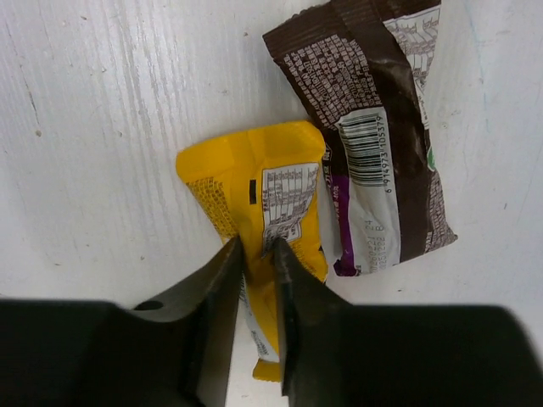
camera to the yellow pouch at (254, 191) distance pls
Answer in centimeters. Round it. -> The depth is 13 centimeters.
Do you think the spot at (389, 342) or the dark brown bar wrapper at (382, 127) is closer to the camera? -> That's the spot at (389, 342).
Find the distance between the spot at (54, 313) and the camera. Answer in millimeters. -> I'd say 33 millimeters.
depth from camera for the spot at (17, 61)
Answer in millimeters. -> Roughly 129 millimeters from the viewpoint.
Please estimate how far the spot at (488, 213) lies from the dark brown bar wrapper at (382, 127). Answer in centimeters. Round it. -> About 9 centimeters, straight-line.
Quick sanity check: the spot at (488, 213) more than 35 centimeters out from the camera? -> Nope
